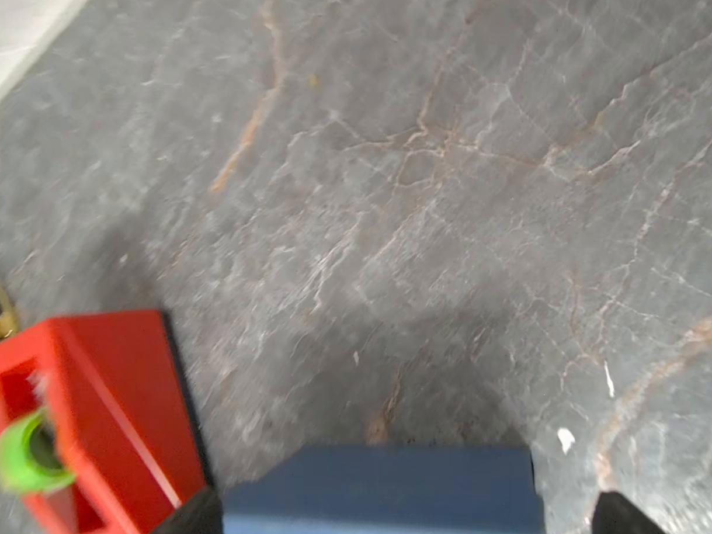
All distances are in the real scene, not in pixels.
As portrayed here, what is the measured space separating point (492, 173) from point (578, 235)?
0.169 ft

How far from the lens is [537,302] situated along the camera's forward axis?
0.604 feet

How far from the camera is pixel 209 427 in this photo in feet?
0.84

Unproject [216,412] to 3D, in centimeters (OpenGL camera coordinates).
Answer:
(-8.4, -8.5, -25.5)

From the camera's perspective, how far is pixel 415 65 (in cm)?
21.6

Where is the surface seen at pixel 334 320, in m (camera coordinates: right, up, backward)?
(-0.011, -0.029, -0.227)

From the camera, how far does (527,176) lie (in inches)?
7.44

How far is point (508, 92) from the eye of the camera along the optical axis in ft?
0.64

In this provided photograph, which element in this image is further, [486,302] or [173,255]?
[173,255]

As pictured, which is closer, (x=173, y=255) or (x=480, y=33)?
(x=480, y=33)

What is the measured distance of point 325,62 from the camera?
0.779 ft

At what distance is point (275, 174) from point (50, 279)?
19.2 centimetres

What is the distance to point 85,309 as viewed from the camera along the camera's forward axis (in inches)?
11.86

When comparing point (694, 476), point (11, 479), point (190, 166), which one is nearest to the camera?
point (694, 476)

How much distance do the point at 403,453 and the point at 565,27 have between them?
21.6 cm

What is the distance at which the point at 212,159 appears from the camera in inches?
10.44

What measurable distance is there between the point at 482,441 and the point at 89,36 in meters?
0.36

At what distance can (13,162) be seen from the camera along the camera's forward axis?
33.8cm

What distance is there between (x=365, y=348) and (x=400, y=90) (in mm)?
135

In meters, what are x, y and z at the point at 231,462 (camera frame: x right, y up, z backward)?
(-0.074, -0.112, -0.249)

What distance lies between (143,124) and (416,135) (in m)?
0.19

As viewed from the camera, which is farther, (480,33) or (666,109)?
(480,33)

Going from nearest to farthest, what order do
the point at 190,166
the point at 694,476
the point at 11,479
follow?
the point at 694,476 → the point at 11,479 → the point at 190,166
